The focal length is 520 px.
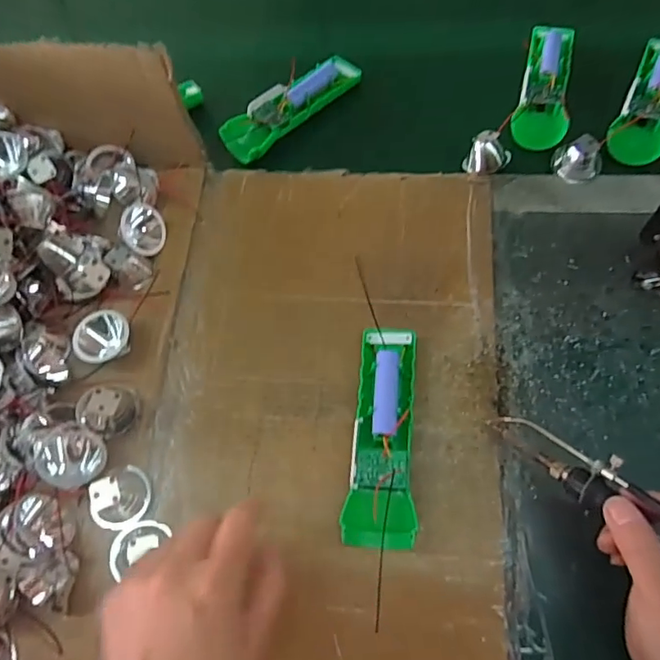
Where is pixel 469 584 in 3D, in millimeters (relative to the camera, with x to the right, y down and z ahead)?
(95, 172, 345)

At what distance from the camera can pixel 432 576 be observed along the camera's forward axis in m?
0.349

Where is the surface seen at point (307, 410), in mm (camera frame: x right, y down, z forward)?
(-17, 64, 413)

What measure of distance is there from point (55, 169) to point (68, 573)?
315 mm

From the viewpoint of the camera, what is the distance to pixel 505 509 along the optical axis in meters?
0.368

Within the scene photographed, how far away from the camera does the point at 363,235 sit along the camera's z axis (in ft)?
1.518

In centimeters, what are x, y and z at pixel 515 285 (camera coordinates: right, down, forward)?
(15.6, -3.8, 43.2)

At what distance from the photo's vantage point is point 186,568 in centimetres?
25.7

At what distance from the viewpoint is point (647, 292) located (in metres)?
0.406

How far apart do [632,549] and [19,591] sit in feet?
1.255

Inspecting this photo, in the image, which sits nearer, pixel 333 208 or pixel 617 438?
pixel 617 438

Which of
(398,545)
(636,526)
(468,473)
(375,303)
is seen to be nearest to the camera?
(636,526)

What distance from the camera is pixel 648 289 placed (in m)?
0.400

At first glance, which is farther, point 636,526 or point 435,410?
point 435,410

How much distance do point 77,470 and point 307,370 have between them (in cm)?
18.6

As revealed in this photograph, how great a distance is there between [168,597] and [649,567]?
0.257 metres

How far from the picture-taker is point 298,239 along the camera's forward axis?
468 mm

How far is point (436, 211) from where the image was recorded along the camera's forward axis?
17.92 inches

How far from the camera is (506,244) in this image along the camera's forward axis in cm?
44.5

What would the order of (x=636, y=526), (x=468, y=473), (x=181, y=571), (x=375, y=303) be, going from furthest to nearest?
(x=375, y=303)
(x=468, y=473)
(x=636, y=526)
(x=181, y=571)

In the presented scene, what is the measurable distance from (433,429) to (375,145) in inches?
22.54

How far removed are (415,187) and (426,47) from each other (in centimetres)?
39.9

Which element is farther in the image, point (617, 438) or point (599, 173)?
point (599, 173)
